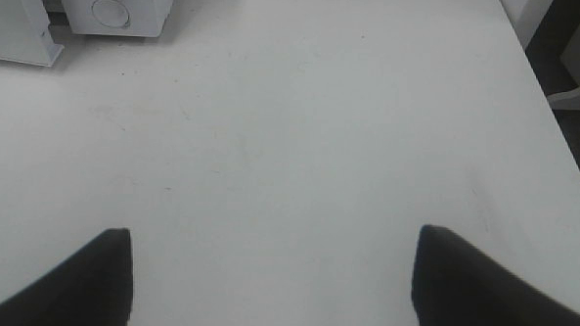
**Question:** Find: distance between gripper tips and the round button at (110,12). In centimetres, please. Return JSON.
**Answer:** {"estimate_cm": 43.8}

